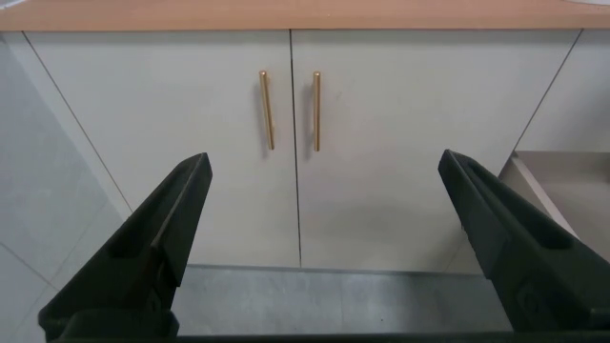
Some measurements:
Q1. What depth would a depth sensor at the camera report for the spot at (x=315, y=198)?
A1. The depth is 68.0 centimetres.

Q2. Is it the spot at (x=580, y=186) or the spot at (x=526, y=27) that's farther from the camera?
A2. That's the spot at (x=580, y=186).

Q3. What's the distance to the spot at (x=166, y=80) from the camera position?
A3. Depth: 50.1 centimetres.

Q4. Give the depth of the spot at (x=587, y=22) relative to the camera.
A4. I'd say 40.9 centimetres.

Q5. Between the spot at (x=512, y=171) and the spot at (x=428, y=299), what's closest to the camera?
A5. That's the spot at (x=512, y=171).

